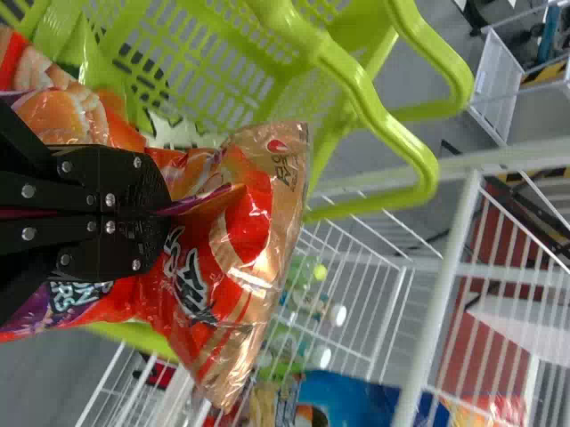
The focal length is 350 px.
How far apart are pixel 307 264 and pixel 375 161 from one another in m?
1.024

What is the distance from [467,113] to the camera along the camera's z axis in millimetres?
1928

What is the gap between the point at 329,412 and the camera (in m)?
0.388

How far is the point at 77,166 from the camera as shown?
114 millimetres

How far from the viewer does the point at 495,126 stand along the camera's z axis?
6.405 ft

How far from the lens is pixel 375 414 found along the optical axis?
1.149 ft

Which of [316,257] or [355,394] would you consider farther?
[316,257]

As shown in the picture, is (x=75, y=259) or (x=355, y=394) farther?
(x=355, y=394)

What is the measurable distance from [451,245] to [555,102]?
2.156 metres

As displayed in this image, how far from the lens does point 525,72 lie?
2.181 metres

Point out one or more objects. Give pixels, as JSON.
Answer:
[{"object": "open green basket", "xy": [206, 66]}, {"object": "orange bag", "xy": [232, 249]}]

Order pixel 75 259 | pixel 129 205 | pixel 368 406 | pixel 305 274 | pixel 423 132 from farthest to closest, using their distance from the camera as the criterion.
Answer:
pixel 423 132 > pixel 305 274 > pixel 368 406 > pixel 129 205 > pixel 75 259

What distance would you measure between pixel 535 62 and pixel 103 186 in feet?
9.376

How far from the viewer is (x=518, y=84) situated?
213.3 centimetres

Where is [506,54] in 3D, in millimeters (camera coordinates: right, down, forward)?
(1305, -946, 2087)

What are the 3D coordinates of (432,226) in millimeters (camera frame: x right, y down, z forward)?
(707, 74, 1727)

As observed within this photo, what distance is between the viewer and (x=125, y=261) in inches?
5.42

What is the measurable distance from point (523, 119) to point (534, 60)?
0.621 metres
